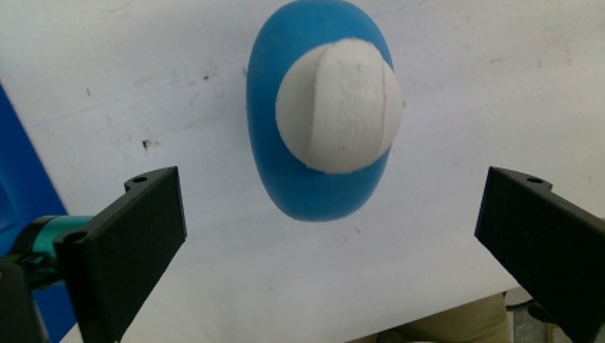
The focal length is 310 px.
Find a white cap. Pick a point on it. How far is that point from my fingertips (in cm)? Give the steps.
Where the fingertips would meet: at (330, 177), depth: about 11.2 cm
White cap: at (338, 106), depth: about 7.1 cm
Forward = object depth - fingertip depth = 7.1 - 11.2 = -4.1 cm
Right of the fingertips: about -0.2 cm
Down from the fingertips: about -1.7 cm
Total distance = sqrt(forward^2 + right^2 + down^2) = sqrt((-4.1)^2 + (-0.2)^2 + (-1.7)^2) = 4.4 cm
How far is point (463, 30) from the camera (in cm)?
25.6
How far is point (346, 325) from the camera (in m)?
0.323
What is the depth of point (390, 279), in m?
0.312
